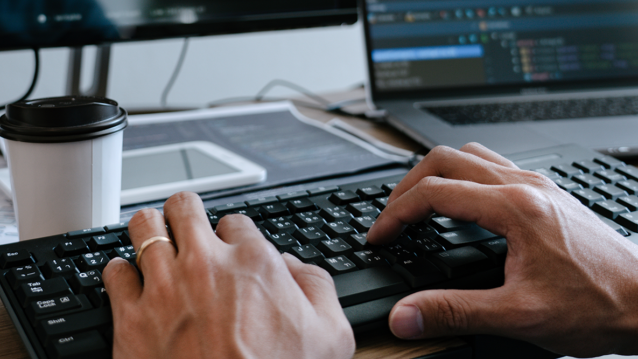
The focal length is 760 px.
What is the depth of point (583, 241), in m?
0.453
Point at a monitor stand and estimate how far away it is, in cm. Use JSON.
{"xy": [72, 88], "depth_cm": 85.4}
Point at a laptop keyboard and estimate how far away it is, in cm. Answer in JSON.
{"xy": [561, 109], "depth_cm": 82.3}
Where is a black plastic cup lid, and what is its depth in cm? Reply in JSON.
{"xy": [61, 119], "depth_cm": 45.4}
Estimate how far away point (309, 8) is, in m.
0.846
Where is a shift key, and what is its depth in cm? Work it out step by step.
Pixel: (72, 323)
Edge pixels: (36, 332), (109, 315)
Apparent size = √((109 − 36)² + (332 − 315)²) = 75 px
True size ≈ 3.9 cm
Depth = focal length × true size / apparent size = 760 × 3.9 / 75 = 39.5 cm
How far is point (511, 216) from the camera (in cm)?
45.7
